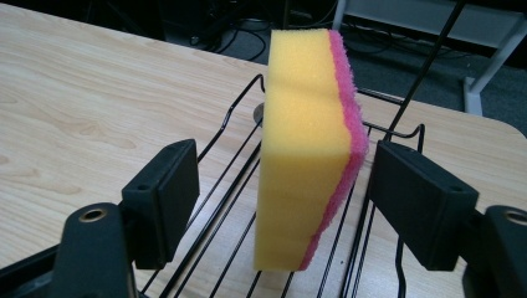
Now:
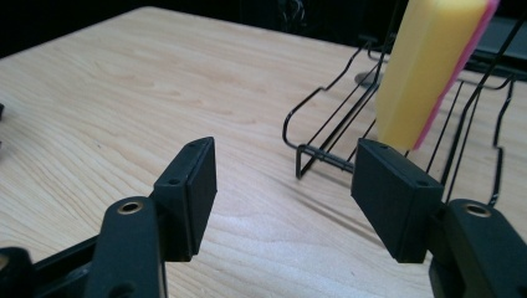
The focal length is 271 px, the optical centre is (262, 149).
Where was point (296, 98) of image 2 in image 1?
hidden
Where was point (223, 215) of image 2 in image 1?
out of view
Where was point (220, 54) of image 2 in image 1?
[84, 81]
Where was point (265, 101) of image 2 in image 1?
[132, 163]
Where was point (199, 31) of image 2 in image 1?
[62, 44]
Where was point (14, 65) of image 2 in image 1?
out of view
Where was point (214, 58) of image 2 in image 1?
[74, 91]
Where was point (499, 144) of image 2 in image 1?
hidden
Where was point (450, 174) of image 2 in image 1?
[355, 267]
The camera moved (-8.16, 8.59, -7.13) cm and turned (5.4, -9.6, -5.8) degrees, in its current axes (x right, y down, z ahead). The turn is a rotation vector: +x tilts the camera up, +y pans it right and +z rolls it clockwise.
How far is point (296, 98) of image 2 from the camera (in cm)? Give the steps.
In image 1: hidden, so can't triangulate
Depth by eye: about 33.2 cm
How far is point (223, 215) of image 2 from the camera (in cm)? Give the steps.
In image 1: out of view, so can't triangulate
Depth by eye: about 21.8 cm
